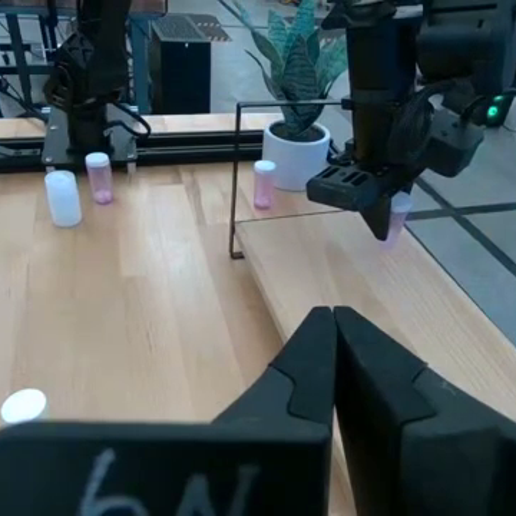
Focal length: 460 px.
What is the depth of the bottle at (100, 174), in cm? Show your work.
True span: about 6.9 cm
Edges: (96, 152), (106, 204)
Span in pixels = sqrt((106 - 96)^2 + (204 - 152)^2) = 53 px
Distance = focal length * true span / span in pixels = 460 * 6.9 / 53 = 59.9 cm
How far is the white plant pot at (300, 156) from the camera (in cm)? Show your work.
True span: about 9.2 cm
Edges: (263, 156), (326, 156)
Span in pixels = 326 - 263 = 63 px
Distance = focal length * true span / span in pixels = 460 * 9.2 / 63 = 67.2 cm
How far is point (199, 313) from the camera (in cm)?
46.9
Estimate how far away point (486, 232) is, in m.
2.331
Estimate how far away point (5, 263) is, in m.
0.497
